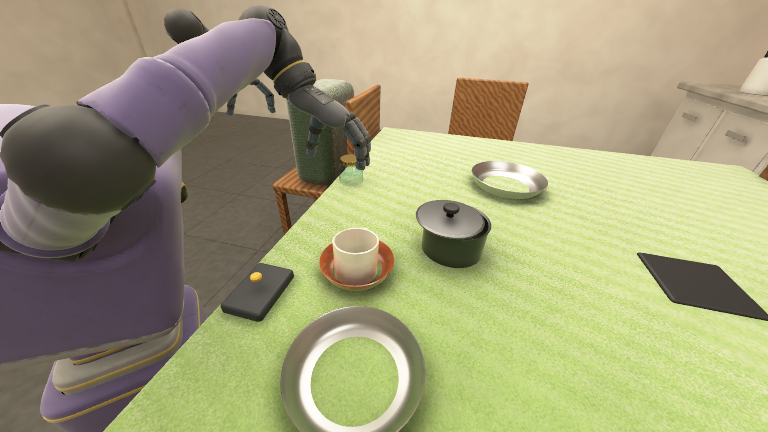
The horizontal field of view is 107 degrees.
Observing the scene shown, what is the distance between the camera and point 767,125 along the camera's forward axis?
6.483 feet

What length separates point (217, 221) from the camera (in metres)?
2.162

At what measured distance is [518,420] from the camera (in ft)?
1.378

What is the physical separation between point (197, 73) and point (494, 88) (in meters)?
2.092

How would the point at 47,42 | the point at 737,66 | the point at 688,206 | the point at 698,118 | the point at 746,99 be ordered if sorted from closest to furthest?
the point at 688,206
the point at 746,99
the point at 698,118
the point at 737,66
the point at 47,42

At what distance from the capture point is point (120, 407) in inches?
29.92

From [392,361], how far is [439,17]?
12.603 ft

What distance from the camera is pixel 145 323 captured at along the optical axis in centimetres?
63.8

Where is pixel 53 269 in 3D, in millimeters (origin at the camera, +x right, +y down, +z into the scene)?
(-584, 95, 506)

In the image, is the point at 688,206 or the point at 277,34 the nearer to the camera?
the point at 277,34

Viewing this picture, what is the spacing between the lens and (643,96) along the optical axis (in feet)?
10.522

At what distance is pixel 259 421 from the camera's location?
40.9 cm

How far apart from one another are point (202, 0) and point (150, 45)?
4.283 feet

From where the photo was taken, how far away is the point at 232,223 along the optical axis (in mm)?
2147

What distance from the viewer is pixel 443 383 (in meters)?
0.461

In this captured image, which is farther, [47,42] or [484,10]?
[47,42]

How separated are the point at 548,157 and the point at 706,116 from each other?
95.56 inches

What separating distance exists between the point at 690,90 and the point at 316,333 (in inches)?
151.24

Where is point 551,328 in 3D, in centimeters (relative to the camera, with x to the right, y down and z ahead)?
(32.3, 21.7, 55.2)

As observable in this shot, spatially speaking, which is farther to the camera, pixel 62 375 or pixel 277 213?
pixel 277 213

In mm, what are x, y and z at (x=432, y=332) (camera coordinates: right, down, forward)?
(91, 219, 537)

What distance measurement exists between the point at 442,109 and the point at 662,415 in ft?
12.541

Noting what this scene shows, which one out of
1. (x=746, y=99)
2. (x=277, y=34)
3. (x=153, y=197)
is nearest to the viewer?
(x=277, y=34)
